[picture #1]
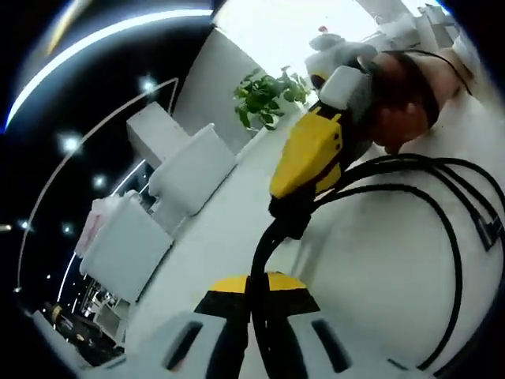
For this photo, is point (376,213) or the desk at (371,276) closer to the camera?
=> the desk at (371,276)
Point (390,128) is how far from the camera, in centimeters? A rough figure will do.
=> 9cm
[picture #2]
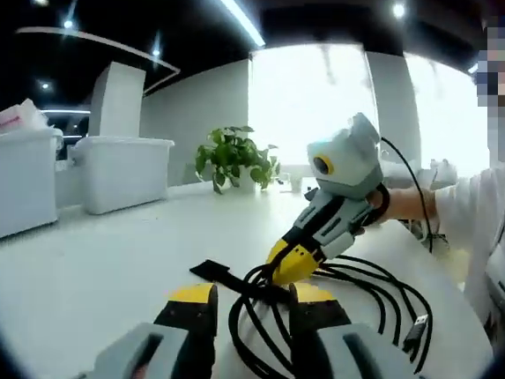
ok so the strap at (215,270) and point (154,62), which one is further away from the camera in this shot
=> point (154,62)
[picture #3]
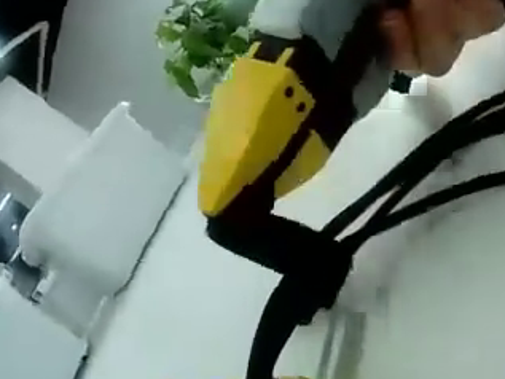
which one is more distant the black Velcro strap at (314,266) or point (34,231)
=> point (34,231)
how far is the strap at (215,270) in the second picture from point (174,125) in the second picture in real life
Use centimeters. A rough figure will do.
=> 357cm
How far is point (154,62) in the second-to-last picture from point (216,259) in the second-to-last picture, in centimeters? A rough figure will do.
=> 369cm
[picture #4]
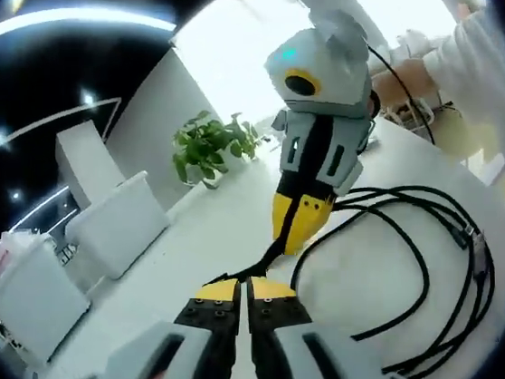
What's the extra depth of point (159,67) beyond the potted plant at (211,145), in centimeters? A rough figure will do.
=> 153cm
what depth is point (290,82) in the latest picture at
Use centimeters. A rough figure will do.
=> 12cm
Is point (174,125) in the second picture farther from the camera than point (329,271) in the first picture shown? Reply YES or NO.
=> YES
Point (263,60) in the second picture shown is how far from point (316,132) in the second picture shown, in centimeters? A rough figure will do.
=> 147cm
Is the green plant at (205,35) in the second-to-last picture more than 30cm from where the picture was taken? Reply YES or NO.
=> YES
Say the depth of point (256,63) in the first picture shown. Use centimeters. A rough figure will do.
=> 199cm
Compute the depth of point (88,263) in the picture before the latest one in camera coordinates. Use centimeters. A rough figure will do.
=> 60cm
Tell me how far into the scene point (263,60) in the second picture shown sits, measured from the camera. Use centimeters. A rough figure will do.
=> 242cm
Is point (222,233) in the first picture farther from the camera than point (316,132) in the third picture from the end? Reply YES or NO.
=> NO
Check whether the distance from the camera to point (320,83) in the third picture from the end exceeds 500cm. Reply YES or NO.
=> NO
